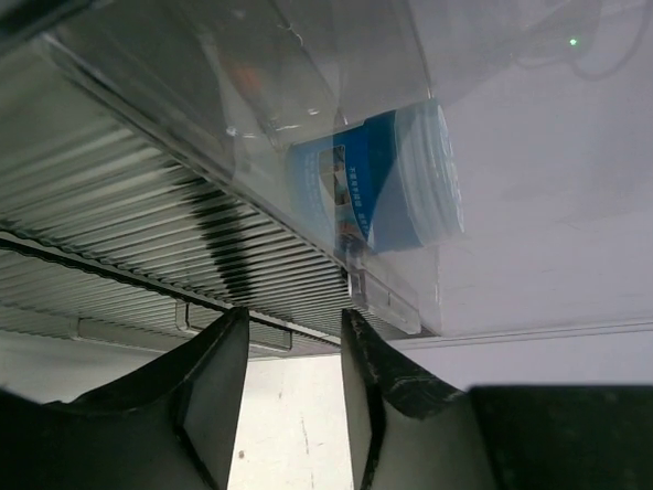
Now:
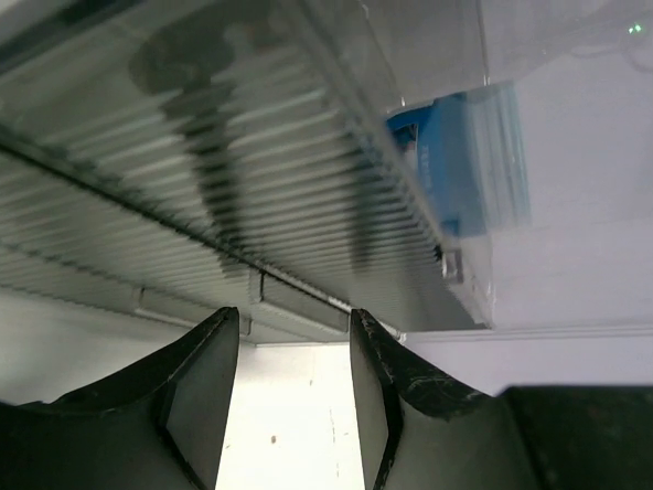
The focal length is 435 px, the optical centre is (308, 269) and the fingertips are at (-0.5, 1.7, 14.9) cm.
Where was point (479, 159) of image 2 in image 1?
[405, 177]
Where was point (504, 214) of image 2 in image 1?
[436, 227]
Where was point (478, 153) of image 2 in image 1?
[404, 171]
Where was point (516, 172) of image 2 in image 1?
[442, 187]
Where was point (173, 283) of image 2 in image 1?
[108, 313]
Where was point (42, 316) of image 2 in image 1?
out of view
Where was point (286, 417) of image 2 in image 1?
[255, 432]
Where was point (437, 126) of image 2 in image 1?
[364, 147]
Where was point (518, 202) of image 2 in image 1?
[448, 215]
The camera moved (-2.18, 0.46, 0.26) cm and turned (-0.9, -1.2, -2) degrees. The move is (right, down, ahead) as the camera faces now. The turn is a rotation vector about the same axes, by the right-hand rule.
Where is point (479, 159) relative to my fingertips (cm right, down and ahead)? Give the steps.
Match in image 1: (405, 177)
Lens distortion: small
Without the rotation = (405, 177) rotated by (0.9, 1.2, 2) degrees = (418, 173)
Disparity in x = 418 - 479 = -61 px
Pixels from centre = 418 - 308 = 110 px
Depth = (focal length × move right - pixels from centre × move ahead) / disparity = (435 × (-2.18) - 110 × 0.26) / (-61) = (-948.3 - 28.6) / (-61) = -976.9 / (-61) = 16.0 cm
Right of the camera = (x - centre x) × depth / focal length = (479 - 308) × 16.0 / 435 = 6.3 cm
Down from the camera = (y - centre y) × depth / focal length = (159 - 269) × 16.0 / 435 = -4.0 cm
Offset = (right, down, depth) - fingertips = (6.3, -4.0, 16.0) - (-0.5, 1.7, 14.9) = (6.8, -5.7, 1.1) cm
Between the fingers? no
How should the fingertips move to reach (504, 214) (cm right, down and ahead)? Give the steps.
Match in image 1: (436, 227)
Lens distortion: small
Without the rotation = (436, 227) rotated by (0.9, 1.2, 2) degrees = (448, 224)
Disparity in x = 448 - 504 = -56 px
Pixels from centre = 448 - 308 = 140 px
Depth = (focal length × move right - pixels from centre × move ahead) / disparity = (435 × (-2.18) - 140 × 0.26) / (-56) = (-948.3 - 36.4) / (-56) = -984.7 / (-56) = 17.6 cm
Right of the camera = (x - centre x) × depth / focal length = (504 - 308) × 17.6 / 435 = 7.9 cm
Down from the camera = (y - centre y) × depth / focal length = (214 - 269) × 17.6 / 435 = -2.2 cm
Offset = (right, down, depth) - fingertips = (7.9, -2.2, 17.6) - (-0.5, 1.7, 14.9) = (8.4, -3.9, 2.7) cm
Between the fingers? no
